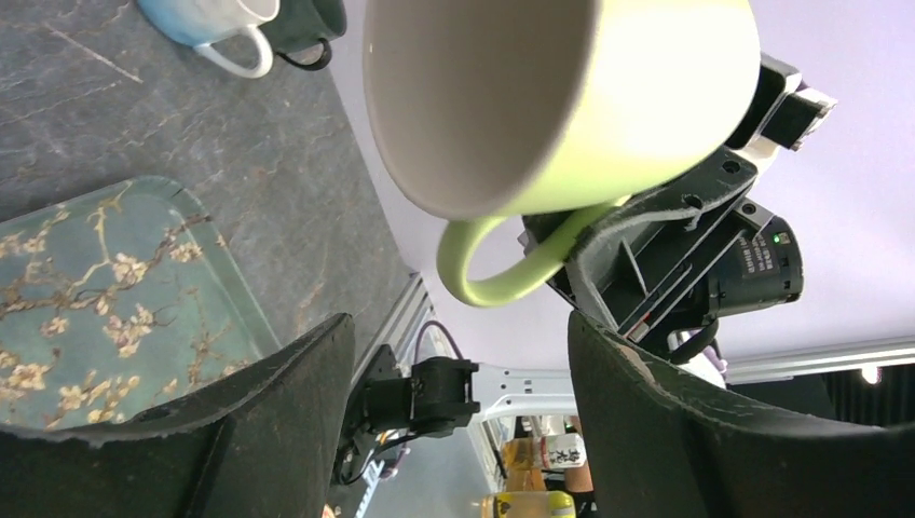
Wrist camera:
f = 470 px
### Which side of the fingers is the blossom-patterned tray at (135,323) on, and how far over? I need it in centimeters.
left 23.4

### Which side of the fingers is the mug at (487,67) on, and how far over? I need it in centimeters.
right 0.8

### Which side of the fingers is the handle at (249,31) on, and how far over? I need it in centimeters.
left 18.8

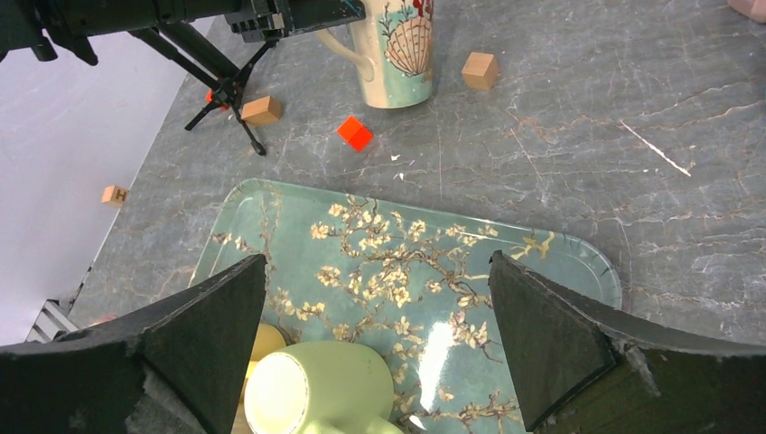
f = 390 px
### Which side of the fingers is the handle at (359,61) on, and how far over? I need it in centimeters.
left 1.9

### Which side of the fingers is the mug at (392,54) on, and how far over? I need it in centimeters.
right 1.2

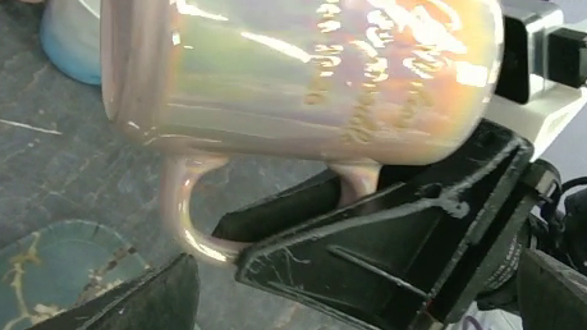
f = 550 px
### Which side of the fingers is the cream mug at (303,35) on, and how far over? I need it in centimeters.
left 1.4

### Which side of the fingers is the tray at (73,259) on, and how far over? I need it in centimeters.
left 22.1

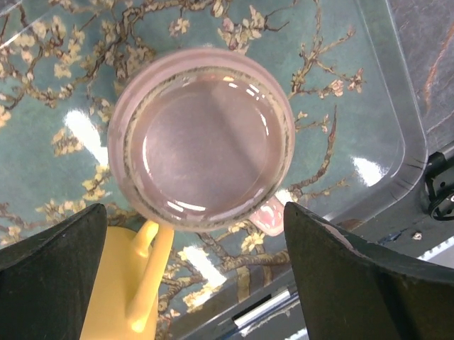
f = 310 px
### Which side of the fingers is the yellow ceramic mug at (120,318) on, and how far over? I need it in centimeters.
left 4.5

### Which side of the fingers is the pale pink glazed ceramic mug at (202,134) on, and how far over? I need it in centimeters.
right 0.4

